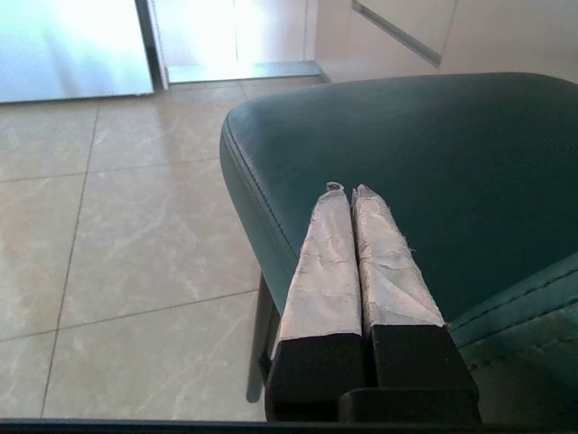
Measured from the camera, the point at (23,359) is 0.80 metres away.
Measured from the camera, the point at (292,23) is 1.66 metres away.
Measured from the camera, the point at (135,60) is 1.55 metres away.
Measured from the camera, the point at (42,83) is 1.48 metres away.
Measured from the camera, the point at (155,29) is 1.56 metres away.
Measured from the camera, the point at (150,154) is 1.44 metres away.
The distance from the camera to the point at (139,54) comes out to 1.55 metres.
